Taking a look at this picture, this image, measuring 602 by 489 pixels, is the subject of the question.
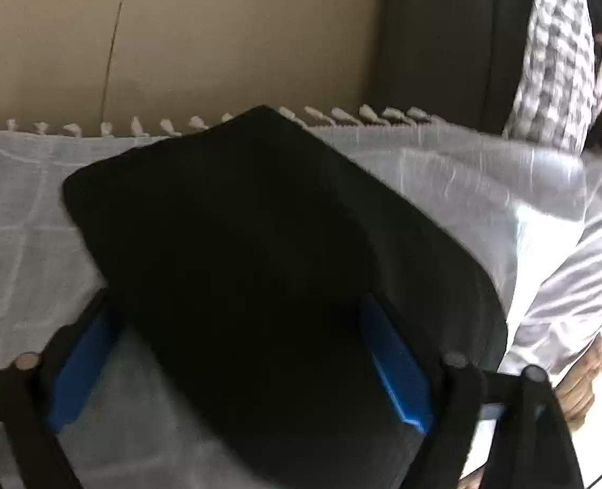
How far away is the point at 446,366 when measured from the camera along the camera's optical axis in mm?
77

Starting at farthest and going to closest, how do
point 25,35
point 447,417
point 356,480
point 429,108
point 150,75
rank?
1. point 429,108
2. point 150,75
3. point 25,35
4. point 356,480
5. point 447,417

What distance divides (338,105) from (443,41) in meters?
0.205

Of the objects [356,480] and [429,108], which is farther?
[429,108]

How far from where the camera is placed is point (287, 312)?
118 millimetres

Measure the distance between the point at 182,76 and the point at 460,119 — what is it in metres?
0.370

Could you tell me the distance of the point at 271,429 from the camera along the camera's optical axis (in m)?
0.097

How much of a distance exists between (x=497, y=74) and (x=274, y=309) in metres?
0.427

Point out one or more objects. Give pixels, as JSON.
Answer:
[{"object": "black sleeve", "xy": [254, 216]}]

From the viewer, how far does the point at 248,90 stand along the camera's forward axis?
14.94 inches

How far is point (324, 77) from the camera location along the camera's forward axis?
1.477ft

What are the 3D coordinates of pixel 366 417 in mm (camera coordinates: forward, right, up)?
(107, 26, -64)

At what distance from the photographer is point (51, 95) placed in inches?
8.73

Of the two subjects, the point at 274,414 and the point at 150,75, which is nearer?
the point at 274,414

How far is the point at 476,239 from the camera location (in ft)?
0.861

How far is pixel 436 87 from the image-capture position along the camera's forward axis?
1.361 feet

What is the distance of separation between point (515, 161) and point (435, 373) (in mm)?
306

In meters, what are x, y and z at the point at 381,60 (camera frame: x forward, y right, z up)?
(0.471, 0.145, 0.296)
